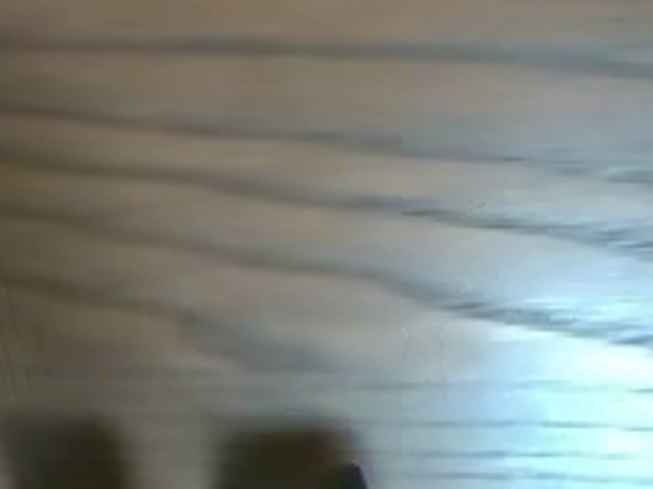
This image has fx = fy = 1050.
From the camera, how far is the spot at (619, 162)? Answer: 16.7 cm.
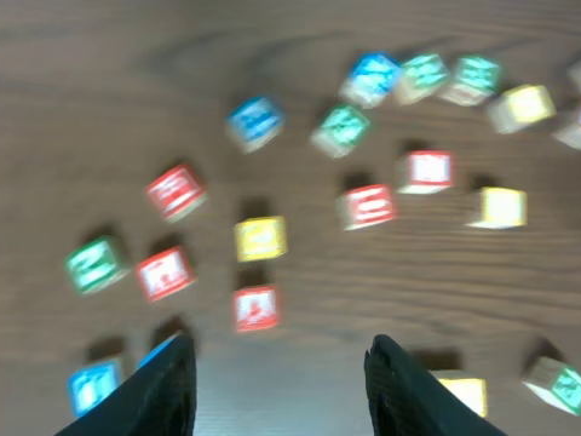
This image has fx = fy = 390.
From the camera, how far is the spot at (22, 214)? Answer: 31.7 cm.
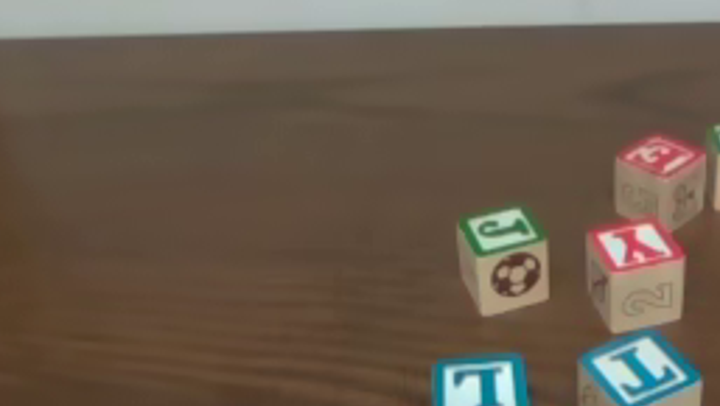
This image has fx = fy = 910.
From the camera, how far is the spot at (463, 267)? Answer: 37.6 cm.
